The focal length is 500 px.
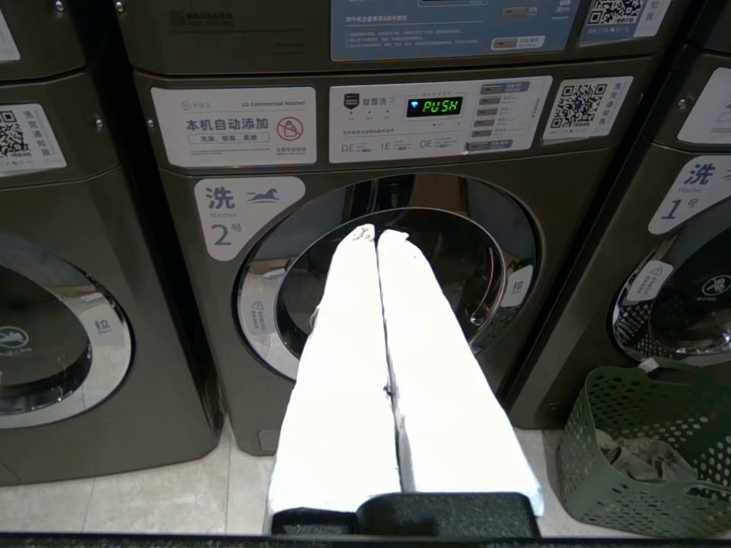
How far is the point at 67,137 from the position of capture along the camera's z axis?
1.936 ft

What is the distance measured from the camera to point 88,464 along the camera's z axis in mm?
1139

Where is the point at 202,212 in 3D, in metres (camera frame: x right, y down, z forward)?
(-0.233, -0.087, 0.696)

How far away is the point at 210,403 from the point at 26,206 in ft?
2.225

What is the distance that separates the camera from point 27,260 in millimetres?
701

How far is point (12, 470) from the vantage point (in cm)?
110.0

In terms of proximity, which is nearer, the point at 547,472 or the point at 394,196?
the point at 394,196

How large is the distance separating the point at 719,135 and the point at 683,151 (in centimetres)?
4.4

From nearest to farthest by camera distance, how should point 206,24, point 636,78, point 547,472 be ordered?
point 206,24 < point 636,78 < point 547,472

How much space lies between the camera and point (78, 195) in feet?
2.125

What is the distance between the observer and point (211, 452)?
1262 mm

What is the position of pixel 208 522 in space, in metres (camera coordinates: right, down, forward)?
(-0.374, 0.590, 1.151)

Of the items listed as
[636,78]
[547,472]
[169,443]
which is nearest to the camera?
[636,78]

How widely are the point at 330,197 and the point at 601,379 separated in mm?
835

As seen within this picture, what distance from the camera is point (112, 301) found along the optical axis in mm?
796

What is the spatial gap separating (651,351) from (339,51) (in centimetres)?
94.5

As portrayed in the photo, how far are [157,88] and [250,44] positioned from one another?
0.406 feet

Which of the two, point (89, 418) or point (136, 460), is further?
point (136, 460)

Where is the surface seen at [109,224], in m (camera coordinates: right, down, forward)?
(-0.372, -0.073, 0.700)

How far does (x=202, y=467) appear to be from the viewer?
1239 millimetres

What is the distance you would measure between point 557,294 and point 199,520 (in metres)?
0.963

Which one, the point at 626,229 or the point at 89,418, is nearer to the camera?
the point at 626,229

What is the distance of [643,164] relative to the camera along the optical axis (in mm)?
799
